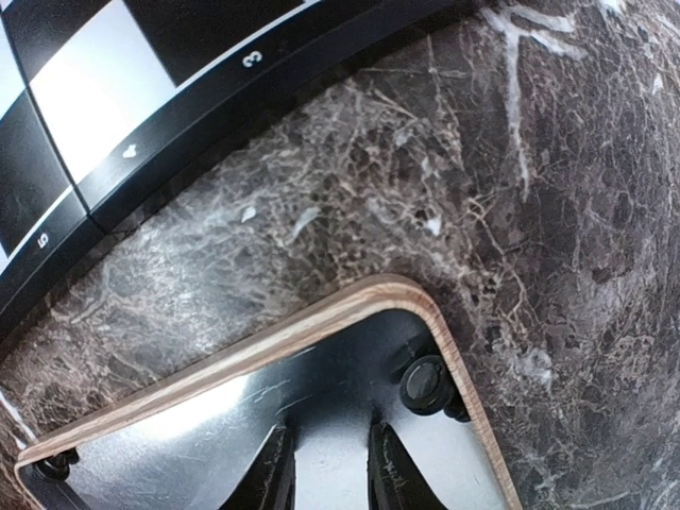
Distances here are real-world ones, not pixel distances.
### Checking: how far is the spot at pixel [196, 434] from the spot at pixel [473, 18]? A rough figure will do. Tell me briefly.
Approximately 6 in.

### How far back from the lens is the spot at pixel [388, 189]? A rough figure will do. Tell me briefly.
3 in or so.

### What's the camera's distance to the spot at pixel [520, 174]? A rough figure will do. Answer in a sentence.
It's 3 in away.

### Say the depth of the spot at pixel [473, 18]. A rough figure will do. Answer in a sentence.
Its depth is about 3 in.

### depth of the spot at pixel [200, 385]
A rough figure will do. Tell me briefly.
Maybe 3 in.

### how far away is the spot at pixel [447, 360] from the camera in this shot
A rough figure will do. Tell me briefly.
3 in or so.

